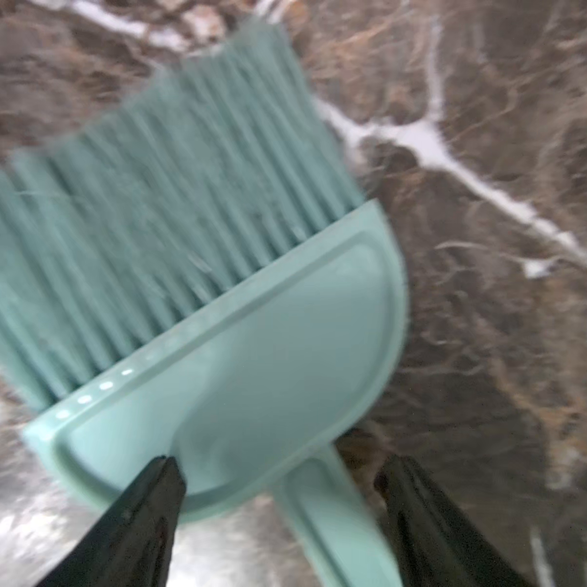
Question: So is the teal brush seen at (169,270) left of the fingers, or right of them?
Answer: Left.

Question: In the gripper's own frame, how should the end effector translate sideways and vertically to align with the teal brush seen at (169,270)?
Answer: Left: 3.6 cm, up: 4.4 cm.

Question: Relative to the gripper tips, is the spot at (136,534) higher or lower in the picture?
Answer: Lower.

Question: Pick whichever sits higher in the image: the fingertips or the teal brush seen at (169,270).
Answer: The teal brush seen at (169,270).

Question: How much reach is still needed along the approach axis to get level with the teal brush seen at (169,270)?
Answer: 3.4 cm.

